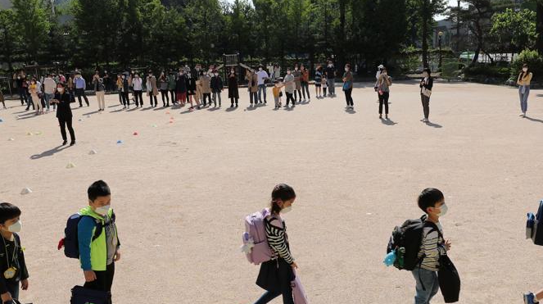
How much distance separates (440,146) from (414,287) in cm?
701

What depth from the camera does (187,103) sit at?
77.3 feet

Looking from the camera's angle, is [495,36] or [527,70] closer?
[527,70]

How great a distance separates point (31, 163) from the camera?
1123cm

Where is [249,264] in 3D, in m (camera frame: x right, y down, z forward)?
(-0.24, 1.27, 5.79)

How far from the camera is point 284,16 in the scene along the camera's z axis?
42.0 m

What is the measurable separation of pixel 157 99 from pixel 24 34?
58.1 ft

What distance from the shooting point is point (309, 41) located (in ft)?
137

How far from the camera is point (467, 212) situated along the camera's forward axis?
23.1ft

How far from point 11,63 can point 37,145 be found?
3063 centimetres

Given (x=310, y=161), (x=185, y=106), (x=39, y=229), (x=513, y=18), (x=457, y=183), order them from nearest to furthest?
1. (x=39, y=229)
2. (x=457, y=183)
3. (x=310, y=161)
4. (x=185, y=106)
5. (x=513, y=18)

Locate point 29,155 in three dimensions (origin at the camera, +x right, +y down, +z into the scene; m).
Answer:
(-5.63, 0.06, 12.16)

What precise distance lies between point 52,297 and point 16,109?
21.0m

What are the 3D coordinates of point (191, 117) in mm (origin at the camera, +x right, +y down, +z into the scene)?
(-2811, -1237, 18109)

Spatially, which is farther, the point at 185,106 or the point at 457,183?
the point at 185,106

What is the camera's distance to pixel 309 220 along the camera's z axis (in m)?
7.04

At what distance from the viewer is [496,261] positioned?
5476 mm

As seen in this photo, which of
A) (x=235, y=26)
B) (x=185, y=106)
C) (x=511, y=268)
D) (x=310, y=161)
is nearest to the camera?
(x=511, y=268)

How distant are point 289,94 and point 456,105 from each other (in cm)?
678

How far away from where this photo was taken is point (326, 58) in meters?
41.6

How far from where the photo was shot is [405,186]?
331 inches

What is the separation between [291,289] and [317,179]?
4903 mm

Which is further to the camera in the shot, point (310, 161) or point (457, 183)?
point (310, 161)
